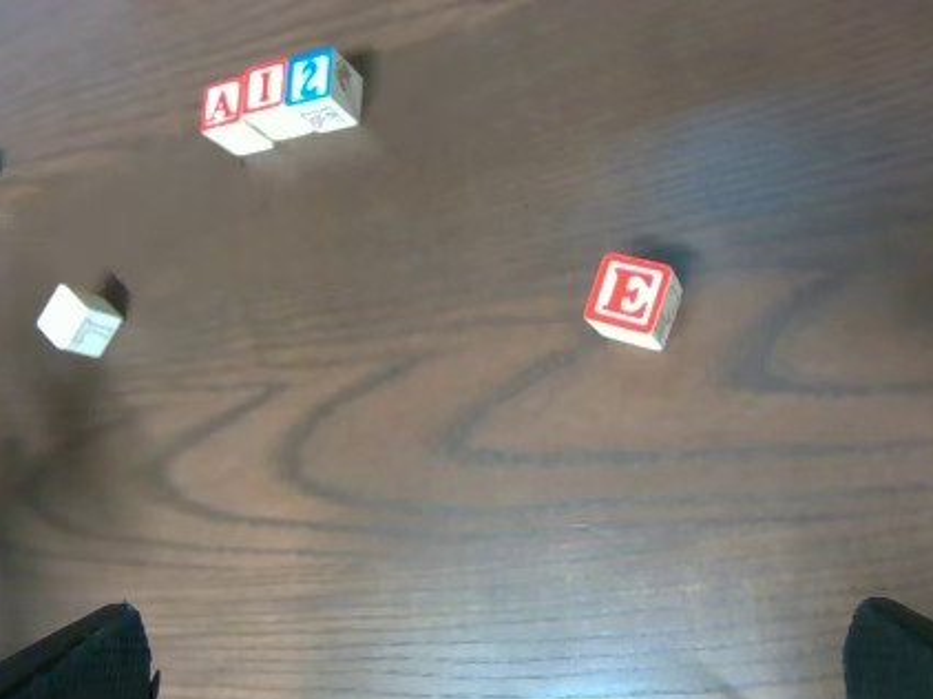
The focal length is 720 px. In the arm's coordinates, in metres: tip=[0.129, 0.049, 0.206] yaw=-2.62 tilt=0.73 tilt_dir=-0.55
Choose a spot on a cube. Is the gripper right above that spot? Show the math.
Cube: at (633, 306)
Going straight down, the gripper lands at: (701, 574)
Offset right in the image ≈ -0.017 m
Offset up in the image ≈ 0.108 m
Image right, in the arm's axes = (cos(yaw), sin(yaw)) = (cos(-2.62), sin(-2.62)) = (-0.867, -0.498)
Image up, in the arm's axes = (-sin(yaw), cos(yaw)) = (0.498, -0.867)
Move = offset right · image right + offset up · image up = -0.017 · (-0.867, -0.498) + 0.108 · (0.498, -0.867) = (0.069, -0.085) m
New position = tip + move = (0.129, 0.049) + (0.069, -0.085) = (0.198, -0.036) m
Distance to move = √(0.069² + (-0.085)²) = 0.109 m
Lined up (within 0.02 m)? 0.109 ≥ 0.02, so no
